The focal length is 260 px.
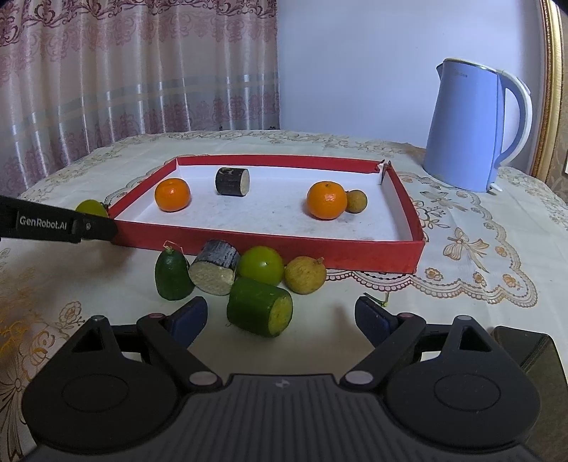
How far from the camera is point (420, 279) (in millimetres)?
205

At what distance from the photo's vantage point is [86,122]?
26.25 inches

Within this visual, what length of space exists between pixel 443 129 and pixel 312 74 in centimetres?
93.0

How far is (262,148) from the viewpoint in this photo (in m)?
0.513

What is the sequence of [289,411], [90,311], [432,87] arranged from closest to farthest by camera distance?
[289,411], [90,311], [432,87]

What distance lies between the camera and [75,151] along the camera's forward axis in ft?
2.274

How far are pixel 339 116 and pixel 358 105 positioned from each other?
107mm

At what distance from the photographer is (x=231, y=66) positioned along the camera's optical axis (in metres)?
1.047

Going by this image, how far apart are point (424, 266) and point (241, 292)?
16.7cm

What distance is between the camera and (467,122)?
330mm

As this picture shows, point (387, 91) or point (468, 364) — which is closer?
point (468, 364)

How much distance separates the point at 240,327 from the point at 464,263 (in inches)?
8.50

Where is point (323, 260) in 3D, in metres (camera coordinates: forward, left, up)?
(0.191, -0.030, -0.017)

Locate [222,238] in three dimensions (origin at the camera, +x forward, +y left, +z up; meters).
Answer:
(0.208, 0.048, -0.001)

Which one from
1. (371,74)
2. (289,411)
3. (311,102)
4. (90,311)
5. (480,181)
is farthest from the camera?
(311,102)

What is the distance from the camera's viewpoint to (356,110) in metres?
1.062

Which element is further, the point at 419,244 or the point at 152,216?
the point at 152,216

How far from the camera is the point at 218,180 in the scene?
0.309 meters

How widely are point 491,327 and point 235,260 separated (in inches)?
8.37

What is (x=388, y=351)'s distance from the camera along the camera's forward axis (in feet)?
0.218

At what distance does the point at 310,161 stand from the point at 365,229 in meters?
0.140

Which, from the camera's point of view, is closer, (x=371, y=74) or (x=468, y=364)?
(x=468, y=364)

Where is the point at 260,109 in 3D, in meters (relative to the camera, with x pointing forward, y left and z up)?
(1.278, 0.114, 0.664)
